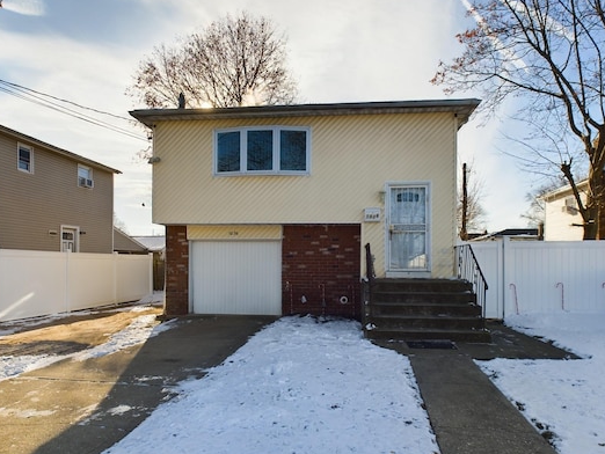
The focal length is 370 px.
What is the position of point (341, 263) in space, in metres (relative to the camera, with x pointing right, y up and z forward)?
(0.94, -0.87, 8.83)

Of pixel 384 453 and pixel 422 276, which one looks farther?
pixel 422 276

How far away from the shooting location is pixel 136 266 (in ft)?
47.5

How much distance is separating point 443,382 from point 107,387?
13.1 ft

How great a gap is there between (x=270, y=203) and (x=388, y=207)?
2.77 metres

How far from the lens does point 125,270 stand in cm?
1381

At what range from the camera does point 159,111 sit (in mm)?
9217

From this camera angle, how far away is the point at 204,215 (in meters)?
9.22

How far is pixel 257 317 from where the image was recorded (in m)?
8.92

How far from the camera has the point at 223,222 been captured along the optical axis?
29.9ft

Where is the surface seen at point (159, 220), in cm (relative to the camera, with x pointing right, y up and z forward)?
(-349, 14, 940)

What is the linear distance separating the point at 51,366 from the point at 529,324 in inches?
343

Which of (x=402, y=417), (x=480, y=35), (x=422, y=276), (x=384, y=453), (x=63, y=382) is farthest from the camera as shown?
(x=480, y=35)

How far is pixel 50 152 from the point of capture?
48.7ft

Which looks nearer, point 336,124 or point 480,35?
point 336,124

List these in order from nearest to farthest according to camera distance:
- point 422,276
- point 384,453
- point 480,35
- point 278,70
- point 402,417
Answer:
point 384,453
point 402,417
point 422,276
point 480,35
point 278,70

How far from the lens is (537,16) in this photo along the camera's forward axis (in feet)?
36.1

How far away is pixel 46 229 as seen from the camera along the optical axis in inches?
575

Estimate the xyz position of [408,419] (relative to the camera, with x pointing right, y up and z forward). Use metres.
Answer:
(0.99, -1.79, 3.36)

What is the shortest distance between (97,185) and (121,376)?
1450 cm

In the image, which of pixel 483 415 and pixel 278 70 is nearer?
pixel 483 415

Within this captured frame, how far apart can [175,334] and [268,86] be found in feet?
47.1

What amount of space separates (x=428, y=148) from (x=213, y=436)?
24.3 feet
